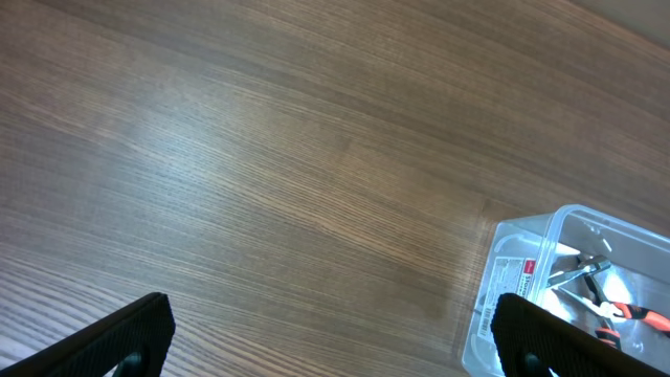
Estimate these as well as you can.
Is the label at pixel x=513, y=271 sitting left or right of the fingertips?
That's right.
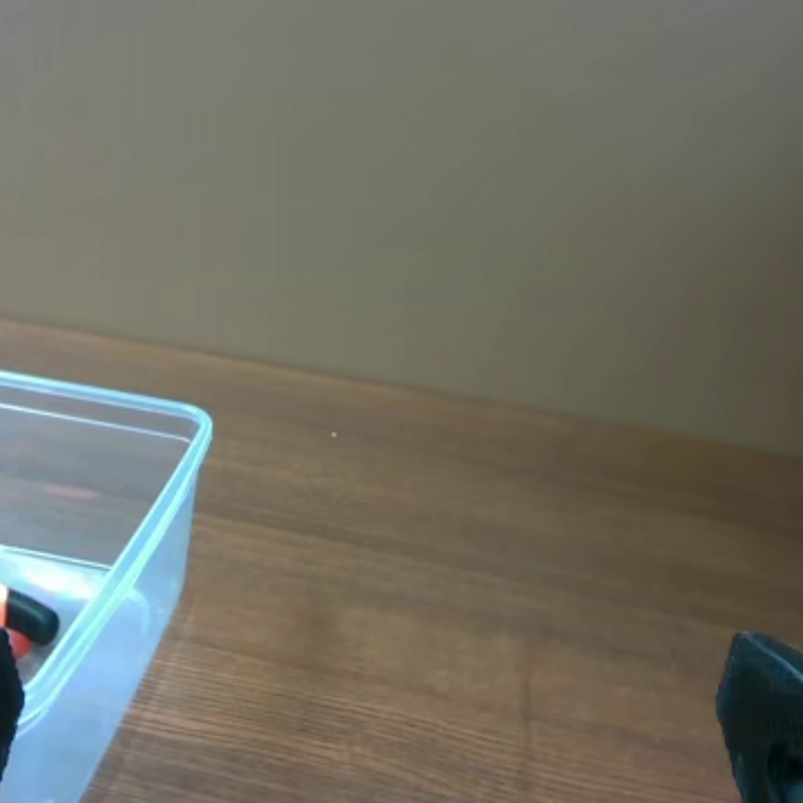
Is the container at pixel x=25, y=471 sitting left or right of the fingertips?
That's left.
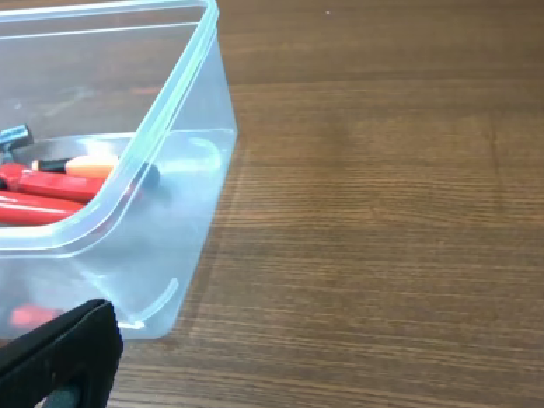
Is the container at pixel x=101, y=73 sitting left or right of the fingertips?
That's left.
